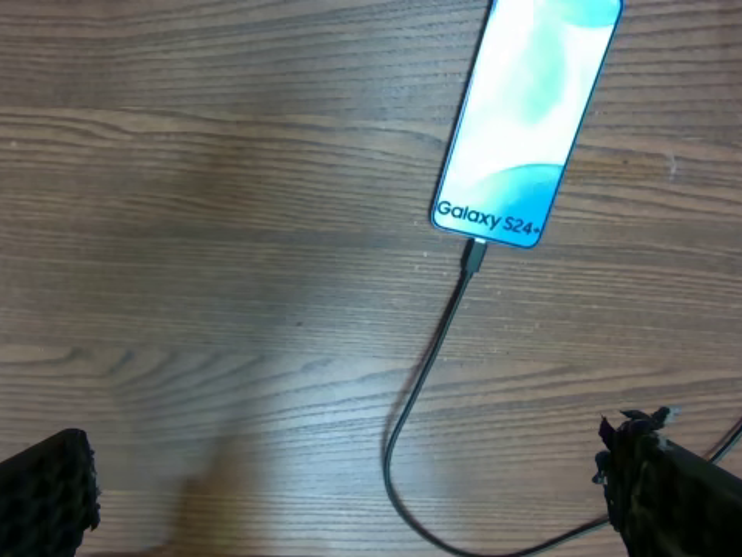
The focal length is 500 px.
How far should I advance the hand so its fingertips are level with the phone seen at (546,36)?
25.7 cm.
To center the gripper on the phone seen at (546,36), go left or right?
Right.
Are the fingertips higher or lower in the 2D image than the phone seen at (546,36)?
Lower.
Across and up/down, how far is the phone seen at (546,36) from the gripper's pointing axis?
12.4 cm right, 7.1 cm up.
